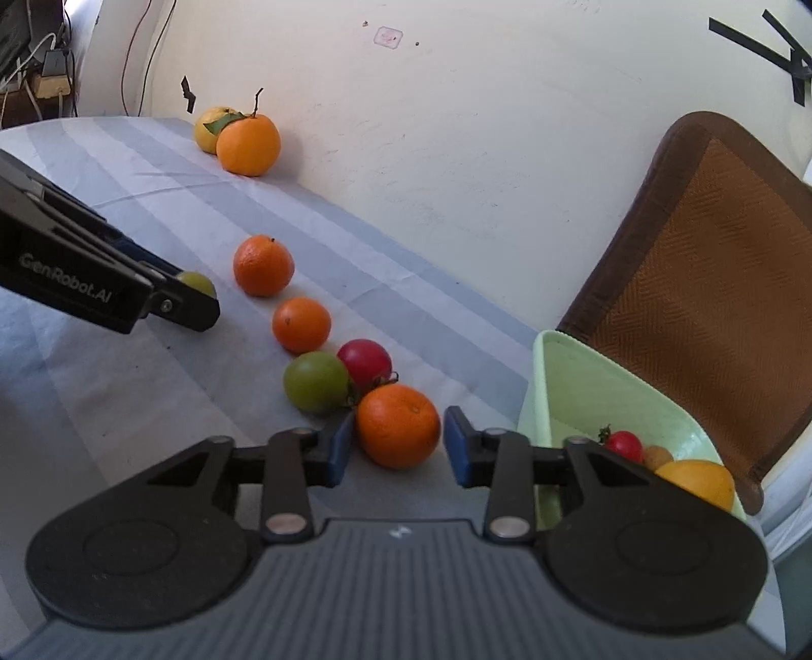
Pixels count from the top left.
Input: Should I advise someone starting from the larger mandarin located at (263,264) to search to the left in the image for the orange located at (397,424)?
Output: no
Input: Which direction, left or right as seen by the camera, moves the orange located at (397,424) horizontally farther from the larger mandarin located at (263,264)?
Output: right
